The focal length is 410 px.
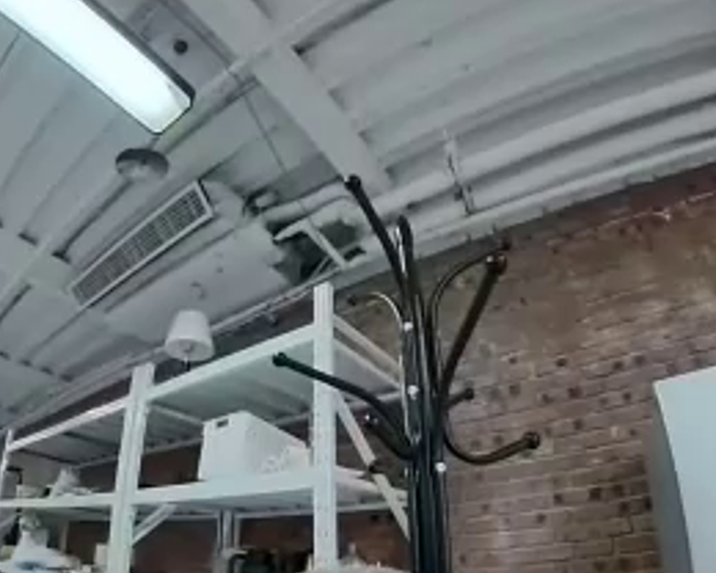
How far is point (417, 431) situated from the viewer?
18.62 inches

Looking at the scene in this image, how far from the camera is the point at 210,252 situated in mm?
1925

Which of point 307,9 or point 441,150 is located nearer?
point 307,9

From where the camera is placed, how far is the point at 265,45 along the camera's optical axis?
51.89 inches

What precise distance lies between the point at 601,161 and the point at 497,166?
398 mm

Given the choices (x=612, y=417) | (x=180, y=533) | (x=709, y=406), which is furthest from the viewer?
(x=180, y=533)

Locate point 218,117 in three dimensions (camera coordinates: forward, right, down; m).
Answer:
(1.729, -0.580, -0.744)

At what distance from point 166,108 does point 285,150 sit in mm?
706

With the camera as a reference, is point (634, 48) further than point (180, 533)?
No

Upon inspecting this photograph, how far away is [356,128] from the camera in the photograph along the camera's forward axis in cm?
182.5

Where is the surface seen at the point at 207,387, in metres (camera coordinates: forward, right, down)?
(1.447, -0.559, 0.361)

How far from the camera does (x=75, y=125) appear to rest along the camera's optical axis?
5.319ft

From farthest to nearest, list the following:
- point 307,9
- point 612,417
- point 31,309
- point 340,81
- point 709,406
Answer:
point 31,309 → point 340,81 → point 307,9 → point 612,417 → point 709,406

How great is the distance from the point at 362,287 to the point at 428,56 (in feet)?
3.512

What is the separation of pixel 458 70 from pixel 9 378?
510.3 centimetres

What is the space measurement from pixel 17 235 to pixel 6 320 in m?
1.300

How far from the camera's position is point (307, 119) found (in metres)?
1.563

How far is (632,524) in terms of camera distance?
3.328ft

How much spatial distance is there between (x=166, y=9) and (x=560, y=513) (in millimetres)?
2170

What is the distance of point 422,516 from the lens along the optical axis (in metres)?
0.424

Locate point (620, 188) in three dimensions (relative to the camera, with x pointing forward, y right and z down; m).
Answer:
(1.625, 1.088, -0.441)

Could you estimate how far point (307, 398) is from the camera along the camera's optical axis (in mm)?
1620

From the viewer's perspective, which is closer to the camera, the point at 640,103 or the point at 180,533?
the point at 640,103
